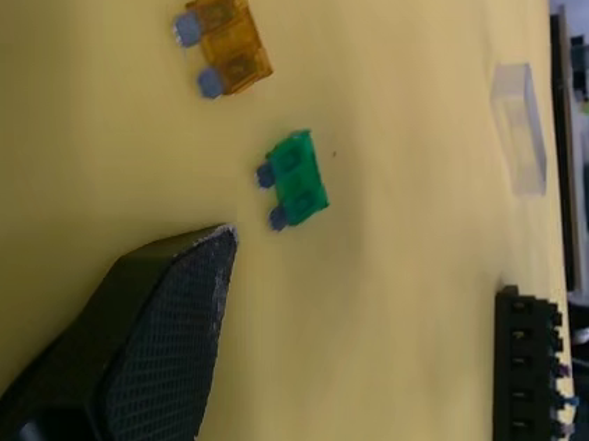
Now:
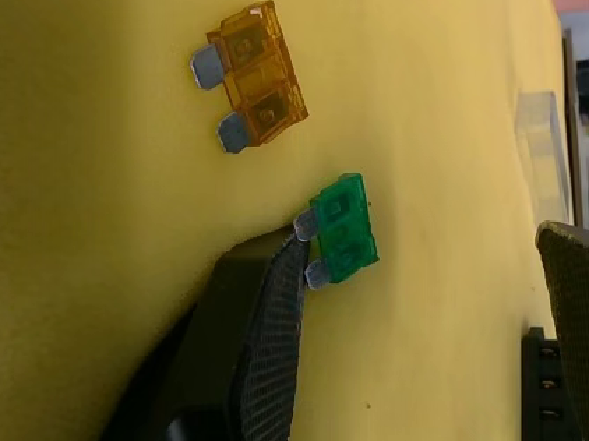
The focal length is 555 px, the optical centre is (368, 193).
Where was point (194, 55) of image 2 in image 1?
moved
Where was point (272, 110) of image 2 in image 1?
moved
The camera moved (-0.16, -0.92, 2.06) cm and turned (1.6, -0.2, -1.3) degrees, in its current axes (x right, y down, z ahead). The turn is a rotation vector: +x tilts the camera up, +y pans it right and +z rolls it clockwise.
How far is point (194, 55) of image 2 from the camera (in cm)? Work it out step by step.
Same point in image 1: it moved, so can't triangulate
Depth ≈ 8.4 cm
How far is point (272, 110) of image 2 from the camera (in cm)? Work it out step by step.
Same point in image 1: it moved, so can't triangulate
Depth ≈ 9.4 cm
